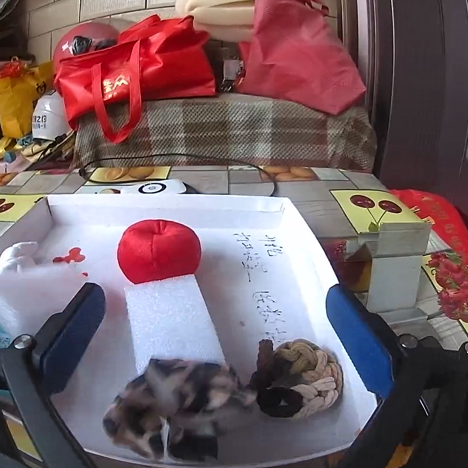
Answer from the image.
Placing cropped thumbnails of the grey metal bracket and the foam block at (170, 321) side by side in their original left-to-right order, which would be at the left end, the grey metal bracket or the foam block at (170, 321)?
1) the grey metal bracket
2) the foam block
2)
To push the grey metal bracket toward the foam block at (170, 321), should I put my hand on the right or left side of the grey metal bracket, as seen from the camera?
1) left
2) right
2)
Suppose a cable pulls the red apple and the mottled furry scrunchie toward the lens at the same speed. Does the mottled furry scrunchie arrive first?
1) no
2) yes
2)
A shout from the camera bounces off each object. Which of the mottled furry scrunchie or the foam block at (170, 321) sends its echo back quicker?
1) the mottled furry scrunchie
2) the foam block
1)
